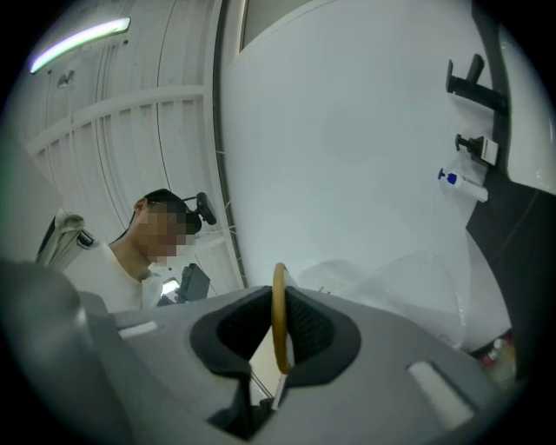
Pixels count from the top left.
1. Along the viewing direction, how far away is point [350, 292] in mm? A rough figure will do.
616mm
2. Is it the case that point [274, 205] lies farther from the camera than point [336, 137]?
yes
3. Would you say point [210, 248] lies more than 800mm from where the camera is?
yes
